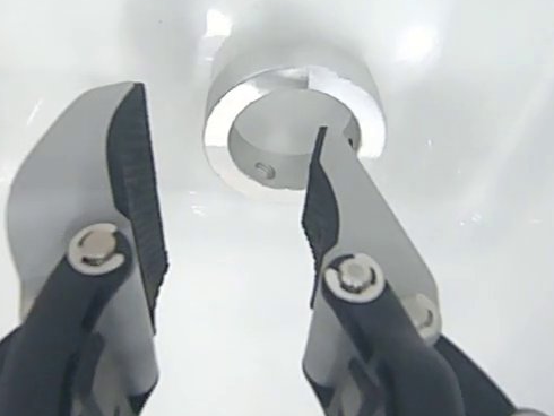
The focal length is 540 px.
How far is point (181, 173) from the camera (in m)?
0.169
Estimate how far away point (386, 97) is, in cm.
14.8
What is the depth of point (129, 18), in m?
0.138
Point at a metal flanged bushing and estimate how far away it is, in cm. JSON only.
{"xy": [271, 97], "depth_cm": 14.5}
